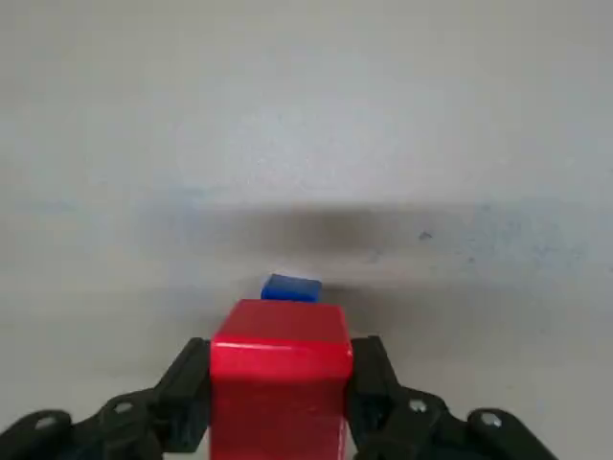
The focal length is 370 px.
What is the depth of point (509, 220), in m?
0.22
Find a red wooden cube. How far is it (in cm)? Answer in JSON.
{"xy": [281, 379], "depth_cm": 12.0}
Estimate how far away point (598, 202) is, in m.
0.22
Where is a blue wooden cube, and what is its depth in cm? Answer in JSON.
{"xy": [290, 288], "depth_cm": 21.0}
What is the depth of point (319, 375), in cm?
12.0
